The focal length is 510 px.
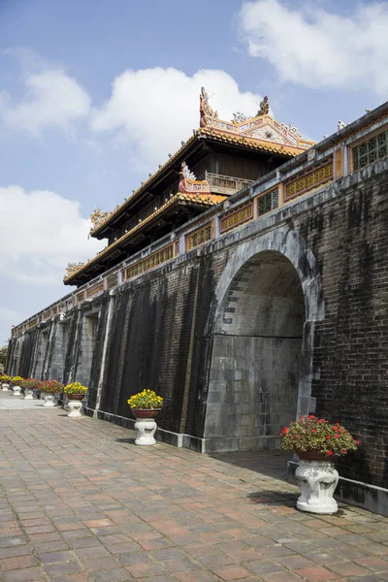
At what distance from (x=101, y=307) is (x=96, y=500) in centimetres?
1273

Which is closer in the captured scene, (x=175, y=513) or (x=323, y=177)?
(x=175, y=513)

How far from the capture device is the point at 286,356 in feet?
35.1

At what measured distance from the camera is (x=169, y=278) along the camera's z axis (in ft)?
43.1

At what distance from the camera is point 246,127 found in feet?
60.4

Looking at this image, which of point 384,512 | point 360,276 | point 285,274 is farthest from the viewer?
point 285,274

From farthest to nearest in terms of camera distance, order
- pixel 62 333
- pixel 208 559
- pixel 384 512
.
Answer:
pixel 62 333 → pixel 384 512 → pixel 208 559

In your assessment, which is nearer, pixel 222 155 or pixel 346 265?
pixel 346 265

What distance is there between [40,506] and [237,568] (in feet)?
8.79

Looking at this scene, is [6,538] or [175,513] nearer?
[6,538]

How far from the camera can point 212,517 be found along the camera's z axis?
217 inches

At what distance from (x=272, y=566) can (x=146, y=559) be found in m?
1.04

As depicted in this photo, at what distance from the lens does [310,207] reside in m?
7.89

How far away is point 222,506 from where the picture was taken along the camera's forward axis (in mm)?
5949

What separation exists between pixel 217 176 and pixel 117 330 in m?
6.45

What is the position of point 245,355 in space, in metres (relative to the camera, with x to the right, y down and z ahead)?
(1.06, 1.32, 10.38)

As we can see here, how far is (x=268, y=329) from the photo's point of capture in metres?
10.5

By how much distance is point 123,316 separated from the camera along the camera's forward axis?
16.1 meters

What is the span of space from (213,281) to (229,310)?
80 centimetres

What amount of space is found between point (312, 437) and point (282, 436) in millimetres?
466

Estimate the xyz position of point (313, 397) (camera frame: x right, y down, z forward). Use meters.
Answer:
(1.68, 1.49, 7.10)

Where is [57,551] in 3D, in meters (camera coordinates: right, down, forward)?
(-1.18, 2.25, 4.39)

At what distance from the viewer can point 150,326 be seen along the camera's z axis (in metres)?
13.7
